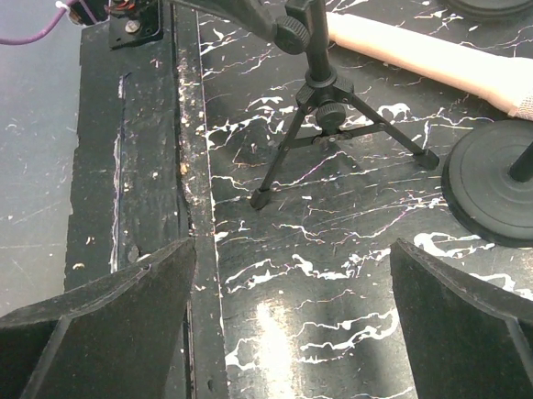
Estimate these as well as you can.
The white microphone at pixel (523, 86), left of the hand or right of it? Right
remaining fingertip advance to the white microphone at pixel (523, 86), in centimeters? 17.6 centimeters
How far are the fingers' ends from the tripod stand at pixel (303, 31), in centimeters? 11.9 centimeters
